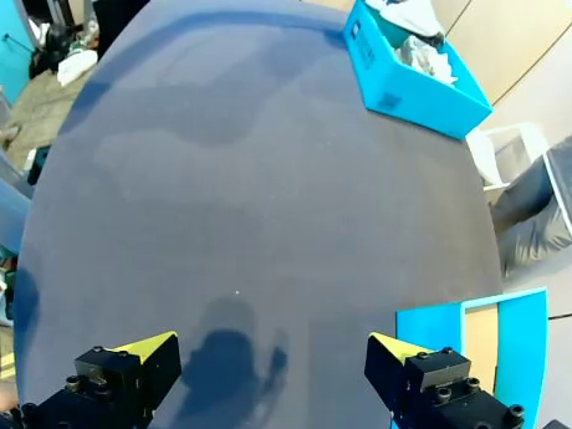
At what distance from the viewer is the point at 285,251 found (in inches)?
14.45

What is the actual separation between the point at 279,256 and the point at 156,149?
26.7 centimetres

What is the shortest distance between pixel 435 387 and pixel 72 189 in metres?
0.502

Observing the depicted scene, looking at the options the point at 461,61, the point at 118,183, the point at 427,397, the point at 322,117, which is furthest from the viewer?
the point at 461,61

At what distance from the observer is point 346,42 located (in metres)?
0.620

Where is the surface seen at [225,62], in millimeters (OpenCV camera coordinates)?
(-127, -339, 499)

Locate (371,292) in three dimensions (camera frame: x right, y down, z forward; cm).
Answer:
(13.0, 11.6, 36.9)

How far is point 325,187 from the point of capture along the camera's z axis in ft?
1.378

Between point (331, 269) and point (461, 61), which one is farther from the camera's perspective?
point (461, 61)

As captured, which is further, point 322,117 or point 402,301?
point 322,117

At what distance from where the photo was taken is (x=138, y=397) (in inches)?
2.42

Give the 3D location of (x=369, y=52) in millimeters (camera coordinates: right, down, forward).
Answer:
(190, -368, 489)

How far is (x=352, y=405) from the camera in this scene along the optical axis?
11.76 inches

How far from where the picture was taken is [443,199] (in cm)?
47.2

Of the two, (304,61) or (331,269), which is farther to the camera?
(304,61)

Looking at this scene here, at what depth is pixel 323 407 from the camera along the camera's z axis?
29.2 centimetres

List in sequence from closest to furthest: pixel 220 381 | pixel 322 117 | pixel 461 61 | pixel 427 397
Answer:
pixel 427 397 → pixel 220 381 → pixel 322 117 → pixel 461 61

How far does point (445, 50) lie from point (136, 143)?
852 mm

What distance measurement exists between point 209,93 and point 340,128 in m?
0.258

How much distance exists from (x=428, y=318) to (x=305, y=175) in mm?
284

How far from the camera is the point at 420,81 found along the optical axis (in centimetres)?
42.0

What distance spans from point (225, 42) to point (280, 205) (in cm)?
45.5

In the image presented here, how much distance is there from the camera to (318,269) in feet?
1.204
